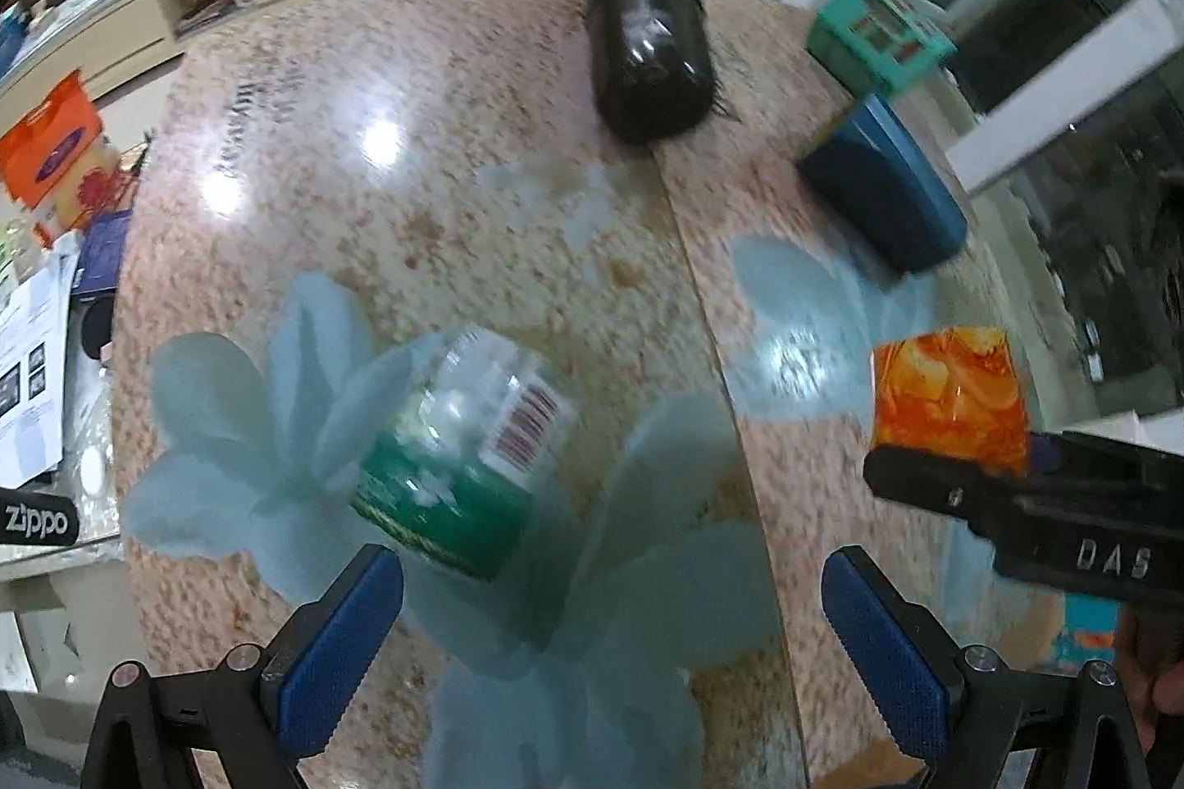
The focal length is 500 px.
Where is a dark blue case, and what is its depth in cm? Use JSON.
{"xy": [885, 189], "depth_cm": 25.0}
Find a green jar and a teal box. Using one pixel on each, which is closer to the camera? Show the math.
Green jar: at (467, 452), depth ≈ 14.8 cm
Teal box: at (881, 29), depth ≈ 26.2 cm
Depths: 14.8 < 26.2
Closer to the camera: green jar
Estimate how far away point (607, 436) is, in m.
0.225
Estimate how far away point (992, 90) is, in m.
1.592
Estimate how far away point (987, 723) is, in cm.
4.7
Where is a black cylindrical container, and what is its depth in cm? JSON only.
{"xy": [648, 34], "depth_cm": 20.2}
